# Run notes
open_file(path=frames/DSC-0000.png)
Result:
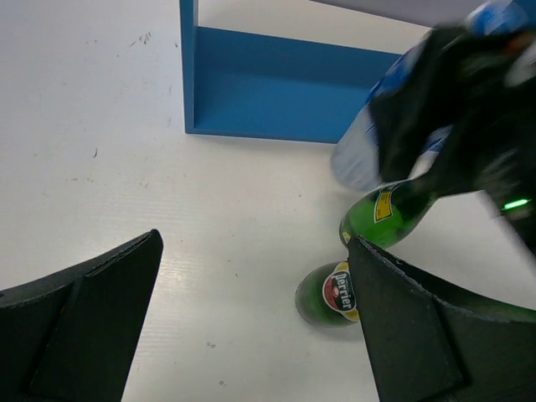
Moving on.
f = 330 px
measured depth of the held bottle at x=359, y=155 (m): 0.281
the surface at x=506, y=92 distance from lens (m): 0.140
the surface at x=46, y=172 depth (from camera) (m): 0.402
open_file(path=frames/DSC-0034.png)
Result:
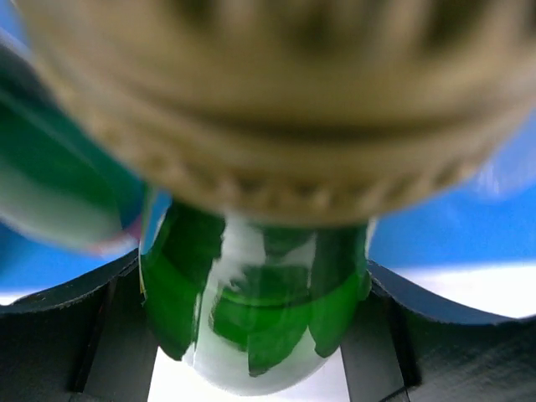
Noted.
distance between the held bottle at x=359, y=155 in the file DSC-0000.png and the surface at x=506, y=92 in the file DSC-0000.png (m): 0.143
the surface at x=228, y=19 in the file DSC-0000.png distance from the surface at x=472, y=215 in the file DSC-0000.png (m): 0.516
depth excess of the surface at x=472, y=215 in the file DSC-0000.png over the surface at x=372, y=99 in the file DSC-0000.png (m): 0.265
